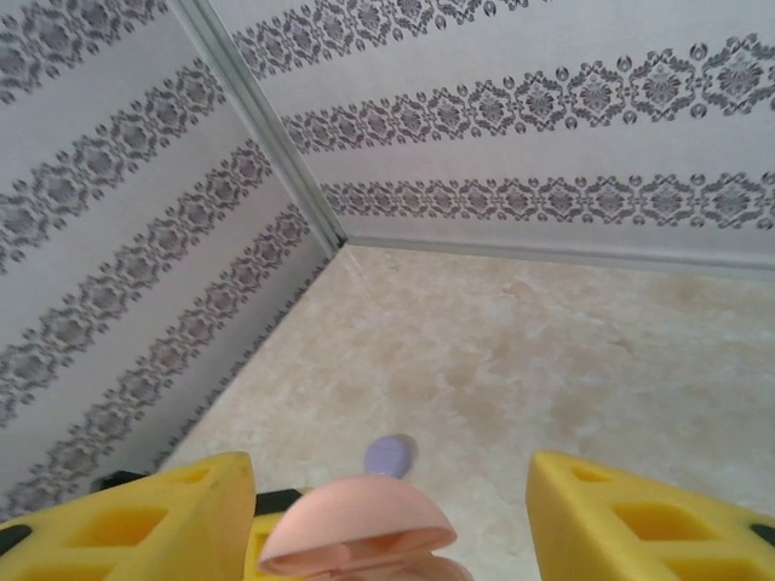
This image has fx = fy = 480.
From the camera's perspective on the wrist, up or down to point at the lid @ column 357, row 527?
Down in the wrist-cam view.
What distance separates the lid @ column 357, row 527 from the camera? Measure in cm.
It's roughly 10.5 centimetres from the lens.
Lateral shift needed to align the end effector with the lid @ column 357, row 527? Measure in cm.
Estimate: 0.7 centimetres left.
